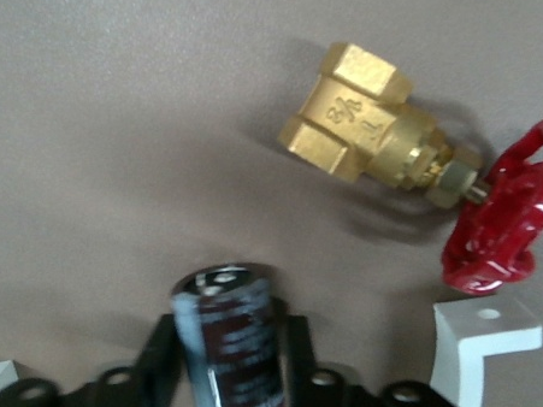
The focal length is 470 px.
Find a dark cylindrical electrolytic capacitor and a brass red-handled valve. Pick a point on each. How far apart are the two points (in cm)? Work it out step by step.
Dark cylindrical electrolytic capacitor: at (229, 365), depth ≈ 13.5 cm
Brass red-handled valve: at (437, 184), depth ≈ 12.7 cm
Offset across the image ≈ 7.7 cm
Depth offset = 13.5 − 12.7 = 0.8 cm
Distance = √(offset across the image² + depth offset²) = √(7.7² + 0.8²) = 7.7 cm
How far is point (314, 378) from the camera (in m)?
0.118
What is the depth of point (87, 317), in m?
0.163
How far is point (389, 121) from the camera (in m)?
0.127
